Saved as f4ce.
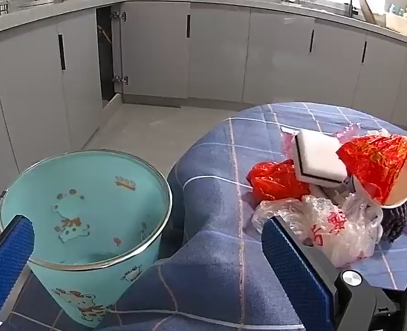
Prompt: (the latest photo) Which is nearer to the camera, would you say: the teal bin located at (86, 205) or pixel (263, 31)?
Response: teal bin located at (86, 205)

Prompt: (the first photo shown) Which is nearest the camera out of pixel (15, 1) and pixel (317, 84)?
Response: pixel (15, 1)

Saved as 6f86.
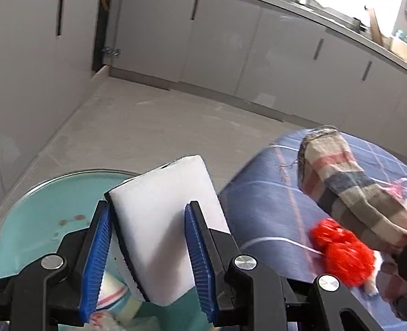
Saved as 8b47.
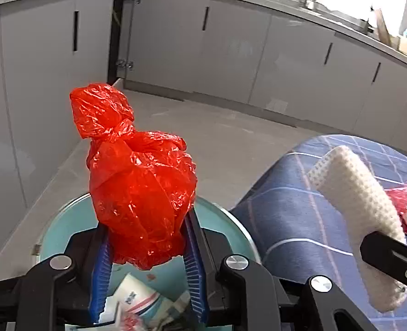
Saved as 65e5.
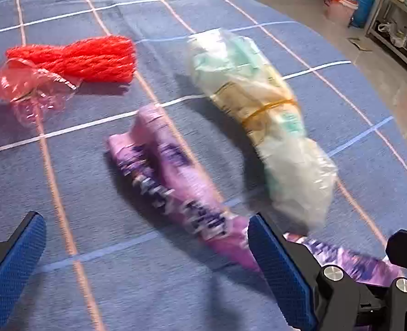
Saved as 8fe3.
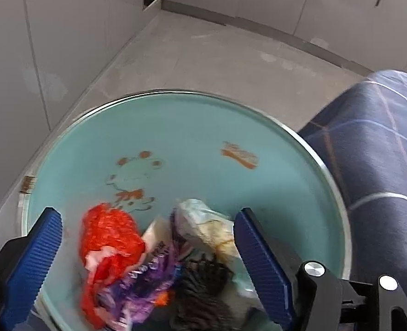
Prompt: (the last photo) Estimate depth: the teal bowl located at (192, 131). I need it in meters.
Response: 0.26

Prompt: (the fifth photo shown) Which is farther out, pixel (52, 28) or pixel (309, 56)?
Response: pixel (309, 56)

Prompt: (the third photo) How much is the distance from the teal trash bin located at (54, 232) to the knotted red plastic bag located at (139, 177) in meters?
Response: 0.21

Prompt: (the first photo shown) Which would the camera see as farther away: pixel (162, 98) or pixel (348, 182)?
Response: pixel (162, 98)

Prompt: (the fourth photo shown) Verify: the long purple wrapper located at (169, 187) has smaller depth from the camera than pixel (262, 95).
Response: Yes

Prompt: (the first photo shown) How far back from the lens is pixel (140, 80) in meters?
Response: 1.85

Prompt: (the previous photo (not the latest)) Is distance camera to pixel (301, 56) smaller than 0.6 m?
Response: Yes

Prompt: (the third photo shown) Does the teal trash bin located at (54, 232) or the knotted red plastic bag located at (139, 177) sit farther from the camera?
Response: teal trash bin

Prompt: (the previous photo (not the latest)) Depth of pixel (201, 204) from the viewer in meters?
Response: 0.14

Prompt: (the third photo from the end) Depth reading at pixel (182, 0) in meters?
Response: 1.46

